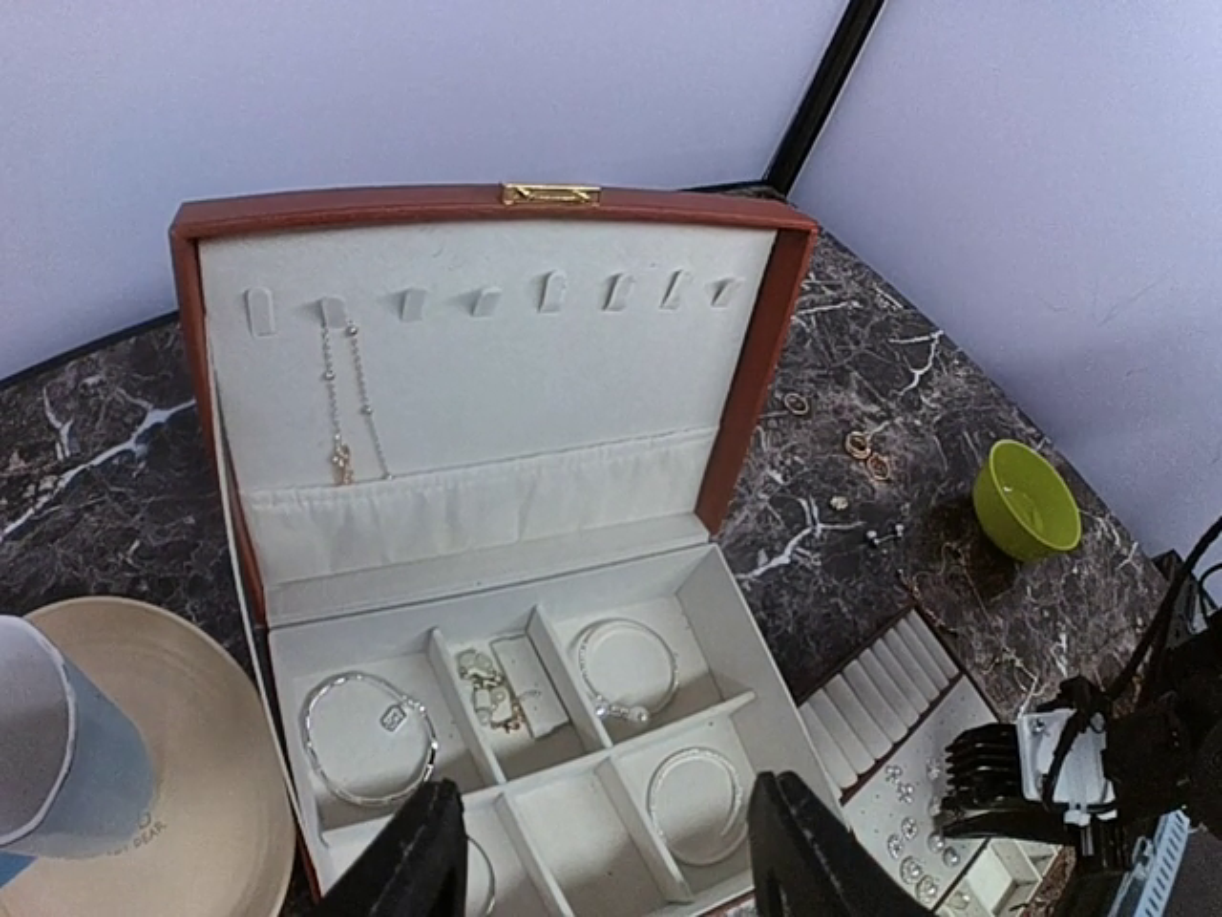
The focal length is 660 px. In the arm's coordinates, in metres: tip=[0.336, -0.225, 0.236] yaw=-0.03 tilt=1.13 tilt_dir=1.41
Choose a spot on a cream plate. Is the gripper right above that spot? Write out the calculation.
Cream plate: pixel (210, 854)
Going straight down, the gripper lands at: (475, 878)
Gap right in the picture ~ -0.123 m
Gap up in the picture ~ -0.010 m (as if seen from straight overhead; perspective puts the point's pixel above the landing spot)
Picture right, in the arm's axes = (cos(yaw), sin(yaw)) = (cos(-0.03), sin(-0.03)) = (1.000, -0.030)
Picture up, in the arm's axes = (-sin(yaw), cos(yaw)) = (0.030, 1.000)
Move = gap right * picture right + gap up * picture up = -0.123 * (1.000, -0.030) + (-0.010) * (0.030, 1.000) = (-0.123, -0.006) m
Target = tip + move = (0.336, -0.225) + (-0.123, -0.006) = (0.213, -0.231) m
Length of the move = sqrt((-0.123)**2 + (-0.006)**2) = 0.123 m
Lined up (within 0.02 m)? 0.123 >= 0.02, so no
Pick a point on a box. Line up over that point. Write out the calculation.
Box: pixel (482, 400)
Going straight down, the gripper lands at: (475, 878)
Gap right in the picture ~ -0.026 m
Gap up in the picture ~ 0.162 m
Picture right, in the arm's axes = (cos(yaw), sin(yaw)) = (cos(-0.03), sin(-0.03)) = (1.000, -0.030)
Picture up, in the arm's axes = (-sin(yaw), cos(yaw)) = (0.030, 1.000)
Move = gap right * picture right + gap up * picture up = -0.026 * (1.000, -0.030) + 0.162 * (0.030, 1.000) = (-0.021, 0.163) m
Target = tip + move = (0.336, -0.225) + (-0.021, 0.163) = (0.315, -0.062) m
Length of the move = sqrt((-0.021)**2 + 0.163**2) = 0.164 m
Lined up already (within 0.02 m)? 0.164 >= 0.02, so no
